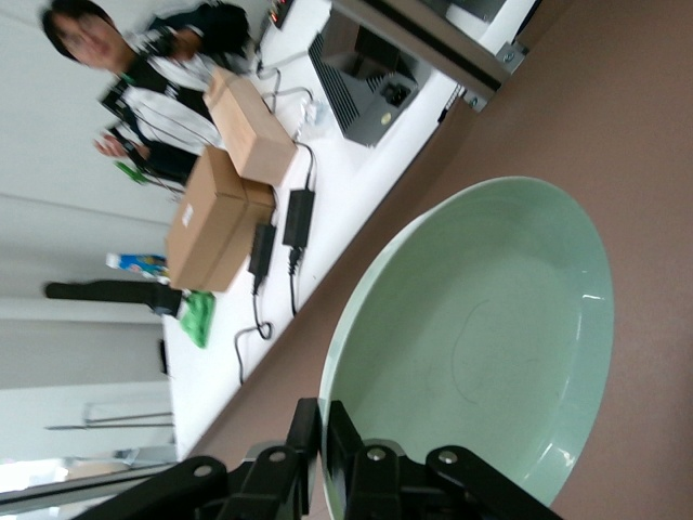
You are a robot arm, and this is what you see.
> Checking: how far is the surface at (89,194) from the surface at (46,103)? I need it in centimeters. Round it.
About 49 centimeters
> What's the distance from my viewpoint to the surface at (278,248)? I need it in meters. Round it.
About 0.84 meters
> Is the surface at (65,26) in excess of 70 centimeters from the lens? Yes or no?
Yes
